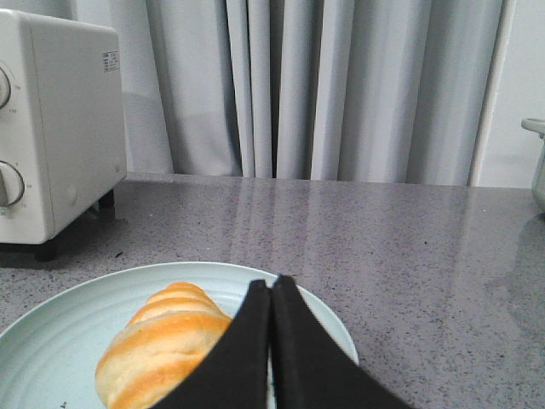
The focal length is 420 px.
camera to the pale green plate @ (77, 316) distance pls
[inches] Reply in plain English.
The estimated depth of the pale green plate @ (77, 316) from the camera is 11.0 inches.

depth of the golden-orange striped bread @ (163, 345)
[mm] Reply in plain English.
From the viewpoint of this photo, the golden-orange striped bread @ (163, 345) is 202 millimeters away.

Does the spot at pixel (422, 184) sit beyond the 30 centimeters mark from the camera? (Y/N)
Y

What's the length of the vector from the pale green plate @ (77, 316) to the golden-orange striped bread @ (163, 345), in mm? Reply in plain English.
As the crow flies, the pale green plate @ (77, 316) to the golden-orange striped bread @ (163, 345) is 109 millimeters.

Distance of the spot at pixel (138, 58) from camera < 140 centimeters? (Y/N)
Y

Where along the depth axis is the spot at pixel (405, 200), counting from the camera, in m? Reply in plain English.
Seen from the camera, the spot at pixel (405, 200) lies at a depth of 0.595 meters.

